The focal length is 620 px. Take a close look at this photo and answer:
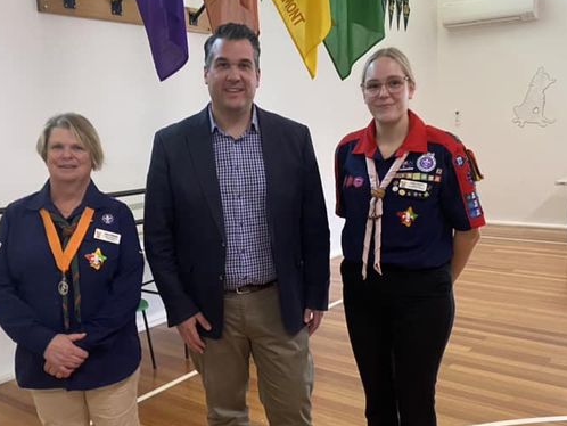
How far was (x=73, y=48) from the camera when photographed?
388 centimetres

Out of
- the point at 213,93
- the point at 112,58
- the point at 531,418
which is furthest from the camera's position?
the point at 112,58

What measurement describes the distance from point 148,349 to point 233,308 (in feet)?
7.58

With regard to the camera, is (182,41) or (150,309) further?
(150,309)

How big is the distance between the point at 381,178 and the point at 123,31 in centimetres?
298

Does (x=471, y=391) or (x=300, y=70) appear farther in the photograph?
(x=300, y=70)

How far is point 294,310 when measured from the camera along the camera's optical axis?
6.18 ft

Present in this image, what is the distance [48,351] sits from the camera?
1.74 m

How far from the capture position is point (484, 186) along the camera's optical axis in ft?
27.0

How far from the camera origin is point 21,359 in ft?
6.00

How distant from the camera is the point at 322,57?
20.9 ft

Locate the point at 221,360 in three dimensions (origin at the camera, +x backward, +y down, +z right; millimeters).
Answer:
(-1904, 456, -192)

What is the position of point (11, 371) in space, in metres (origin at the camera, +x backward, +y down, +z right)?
(-3.63, 0.94, -1.61)

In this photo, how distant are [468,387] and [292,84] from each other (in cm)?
357

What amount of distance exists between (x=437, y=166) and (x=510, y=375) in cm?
209

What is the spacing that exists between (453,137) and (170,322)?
100 centimetres

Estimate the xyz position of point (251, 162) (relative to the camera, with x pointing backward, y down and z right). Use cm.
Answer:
(-186, -15, -10)

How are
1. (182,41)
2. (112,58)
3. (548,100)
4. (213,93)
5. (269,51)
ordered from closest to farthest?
(213,93) → (182,41) → (112,58) → (269,51) → (548,100)

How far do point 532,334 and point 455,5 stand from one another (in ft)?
17.5

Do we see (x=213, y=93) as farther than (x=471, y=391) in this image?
No

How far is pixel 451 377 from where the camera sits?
11.0 feet

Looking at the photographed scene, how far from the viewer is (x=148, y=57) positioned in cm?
435

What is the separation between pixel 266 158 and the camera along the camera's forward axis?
1854 millimetres
